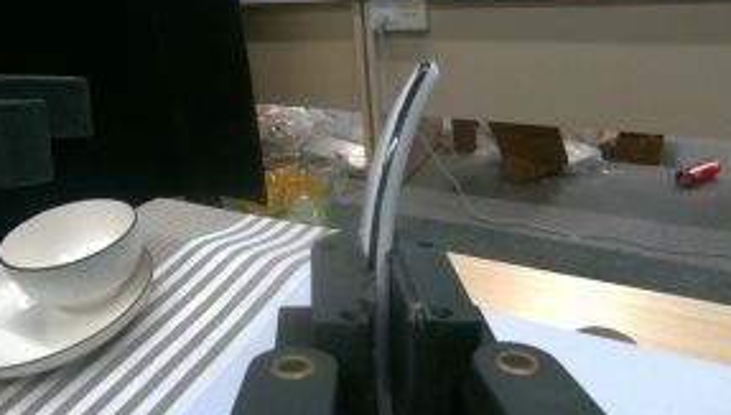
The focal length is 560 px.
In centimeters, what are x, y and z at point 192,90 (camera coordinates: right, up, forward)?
(-46.3, 31.2, 146.5)

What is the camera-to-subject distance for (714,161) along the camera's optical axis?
6.437ft

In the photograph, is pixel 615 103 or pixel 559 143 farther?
pixel 559 143

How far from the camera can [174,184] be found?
4.692 feet

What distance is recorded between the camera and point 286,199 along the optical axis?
203.1 centimetres

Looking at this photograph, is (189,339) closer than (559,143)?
Yes

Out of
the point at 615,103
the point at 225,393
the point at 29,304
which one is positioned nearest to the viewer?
the point at 225,393

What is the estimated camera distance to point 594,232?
5.726ft

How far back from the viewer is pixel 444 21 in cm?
162.2

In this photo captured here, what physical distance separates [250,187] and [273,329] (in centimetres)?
126.5

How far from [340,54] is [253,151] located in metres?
0.463

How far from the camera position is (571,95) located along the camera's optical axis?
158.3cm

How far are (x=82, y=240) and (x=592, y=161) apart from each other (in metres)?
1.952

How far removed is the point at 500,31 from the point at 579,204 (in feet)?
2.180

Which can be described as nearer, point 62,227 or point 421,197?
point 62,227

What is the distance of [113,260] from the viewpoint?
0.437 meters

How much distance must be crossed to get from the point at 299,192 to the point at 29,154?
1.926 m

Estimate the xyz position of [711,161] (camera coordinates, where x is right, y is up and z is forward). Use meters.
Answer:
(1.171, 0.152, 1.983)

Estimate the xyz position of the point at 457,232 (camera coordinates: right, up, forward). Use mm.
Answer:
(291, -84, 1816)

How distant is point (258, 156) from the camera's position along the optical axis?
1.623 metres

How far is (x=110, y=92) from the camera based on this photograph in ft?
3.879

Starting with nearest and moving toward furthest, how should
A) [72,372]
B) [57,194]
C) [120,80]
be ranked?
1. [72,372]
2. [57,194]
3. [120,80]

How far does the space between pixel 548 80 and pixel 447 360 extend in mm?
1638
